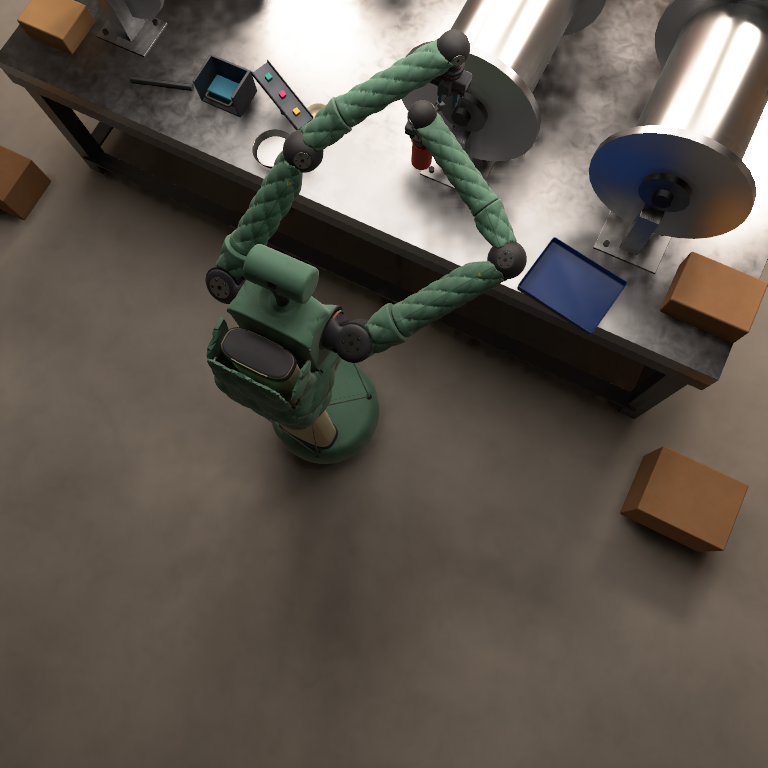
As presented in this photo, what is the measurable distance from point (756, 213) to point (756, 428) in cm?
115.4

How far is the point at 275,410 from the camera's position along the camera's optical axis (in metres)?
2.260

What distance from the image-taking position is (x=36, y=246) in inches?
149.45

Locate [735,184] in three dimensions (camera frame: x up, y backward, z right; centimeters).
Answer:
(64.2, -219.6, 113.1)

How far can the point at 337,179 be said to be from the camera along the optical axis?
9.371ft

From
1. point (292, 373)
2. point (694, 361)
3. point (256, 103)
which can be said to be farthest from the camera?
point (256, 103)

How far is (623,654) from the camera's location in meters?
3.130

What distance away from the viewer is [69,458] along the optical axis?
11.415ft

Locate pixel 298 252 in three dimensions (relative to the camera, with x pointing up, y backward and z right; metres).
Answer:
(0.682, -3.541, -0.444)

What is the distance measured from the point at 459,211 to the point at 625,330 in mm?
814

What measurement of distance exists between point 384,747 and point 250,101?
292.6 centimetres

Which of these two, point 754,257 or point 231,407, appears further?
point 231,407

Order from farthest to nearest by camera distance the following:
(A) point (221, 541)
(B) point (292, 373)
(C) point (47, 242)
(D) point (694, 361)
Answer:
(C) point (47, 242), (A) point (221, 541), (D) point (694, 361), (B) point (292, 373)

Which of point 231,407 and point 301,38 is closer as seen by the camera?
point 301,38

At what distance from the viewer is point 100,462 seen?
136.49 inches

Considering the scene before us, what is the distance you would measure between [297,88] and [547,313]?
4.797ft

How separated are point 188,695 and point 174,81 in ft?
9.140

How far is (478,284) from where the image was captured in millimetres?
2048

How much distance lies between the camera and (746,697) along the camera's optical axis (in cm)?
306.2

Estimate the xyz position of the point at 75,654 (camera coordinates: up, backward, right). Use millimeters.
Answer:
(-1282, -3235, -1462)

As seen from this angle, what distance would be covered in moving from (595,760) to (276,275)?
256.7 centimetres

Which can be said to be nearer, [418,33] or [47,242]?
[418,33]

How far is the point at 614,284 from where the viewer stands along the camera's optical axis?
8.795ft
